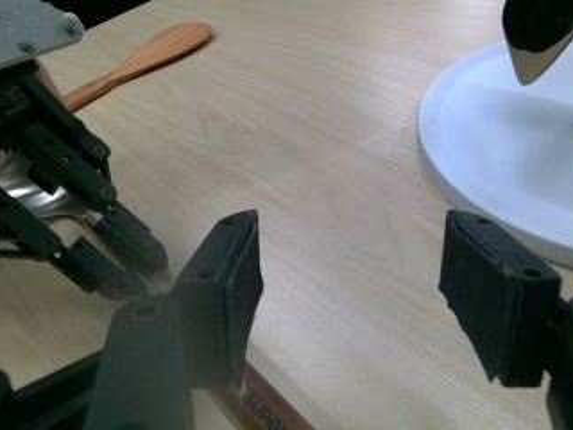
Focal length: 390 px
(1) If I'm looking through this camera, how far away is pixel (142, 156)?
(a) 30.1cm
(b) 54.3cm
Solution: a
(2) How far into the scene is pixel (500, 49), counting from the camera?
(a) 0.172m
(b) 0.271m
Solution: b
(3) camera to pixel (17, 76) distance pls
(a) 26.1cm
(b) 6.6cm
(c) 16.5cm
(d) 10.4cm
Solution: c
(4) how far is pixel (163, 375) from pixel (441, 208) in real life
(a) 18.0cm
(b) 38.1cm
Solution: a
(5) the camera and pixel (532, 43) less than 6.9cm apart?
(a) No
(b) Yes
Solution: a
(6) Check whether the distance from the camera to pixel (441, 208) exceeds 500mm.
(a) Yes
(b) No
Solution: b
